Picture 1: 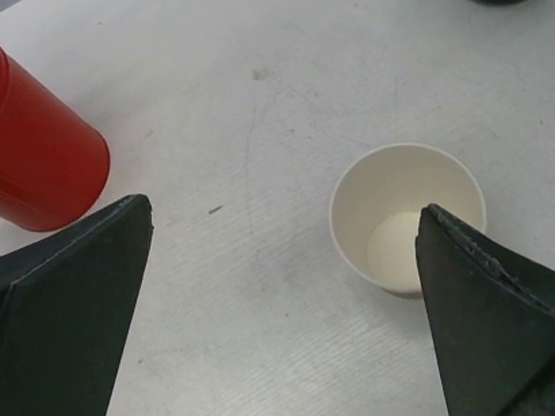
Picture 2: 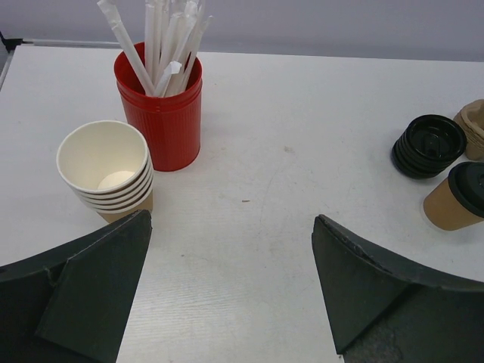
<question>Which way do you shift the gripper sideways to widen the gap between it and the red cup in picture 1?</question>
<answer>right</answer>
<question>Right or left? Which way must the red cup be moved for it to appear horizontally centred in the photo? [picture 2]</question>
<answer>right</answer>
